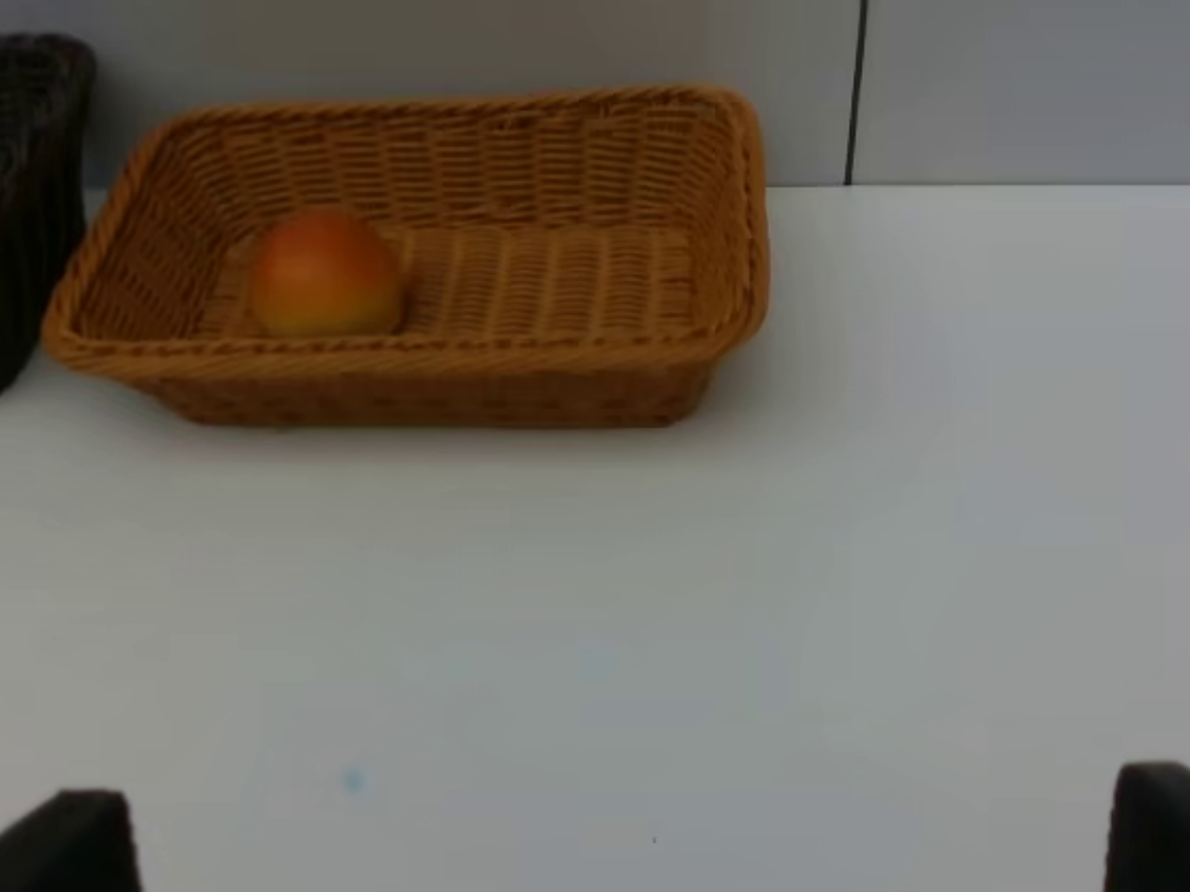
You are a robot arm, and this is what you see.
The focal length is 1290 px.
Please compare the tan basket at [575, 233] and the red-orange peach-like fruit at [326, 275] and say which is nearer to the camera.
the red-orange peach-like fruit
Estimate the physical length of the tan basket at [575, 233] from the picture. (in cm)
~29.9 cm
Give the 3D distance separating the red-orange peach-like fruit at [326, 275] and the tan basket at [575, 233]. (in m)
~0.151 m
